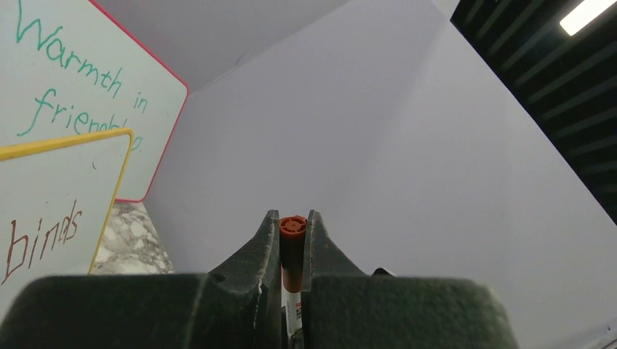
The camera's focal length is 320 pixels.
the board @ x=60, y=174 left or right of hand = Left.
viewer distance to the board @ x=60, y=174 = 0.235 metres.
